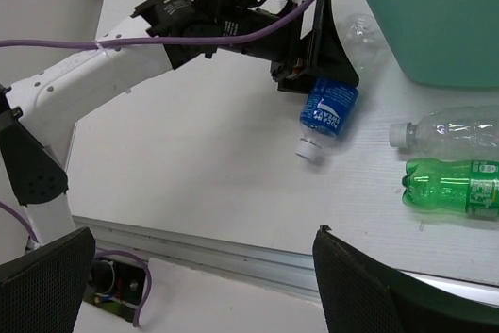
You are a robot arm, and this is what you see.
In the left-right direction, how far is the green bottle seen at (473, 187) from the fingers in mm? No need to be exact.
274 right
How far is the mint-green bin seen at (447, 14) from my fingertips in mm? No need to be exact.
326
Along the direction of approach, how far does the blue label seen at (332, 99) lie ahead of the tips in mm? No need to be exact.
332
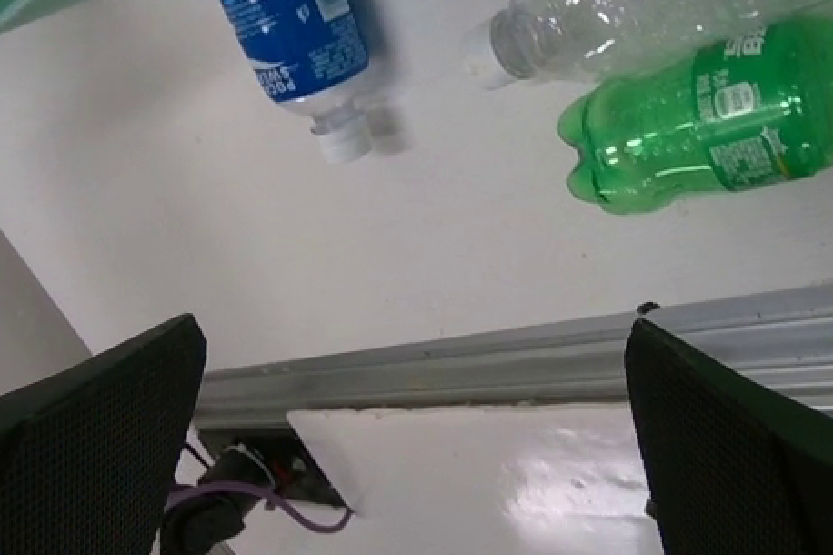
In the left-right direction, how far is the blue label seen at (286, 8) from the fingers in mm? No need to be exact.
75 left
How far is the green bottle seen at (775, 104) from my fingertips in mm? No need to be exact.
173
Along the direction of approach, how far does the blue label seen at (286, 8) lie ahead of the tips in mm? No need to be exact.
241
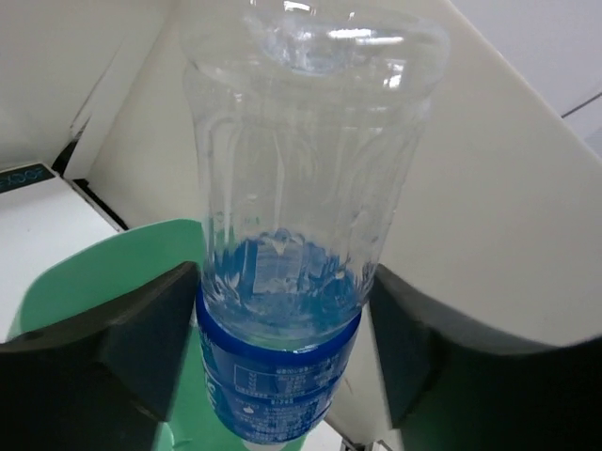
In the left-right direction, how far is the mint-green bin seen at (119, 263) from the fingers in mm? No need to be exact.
142 left
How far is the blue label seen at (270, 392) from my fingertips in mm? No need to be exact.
49
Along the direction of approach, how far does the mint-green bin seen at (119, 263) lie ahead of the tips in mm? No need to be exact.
91
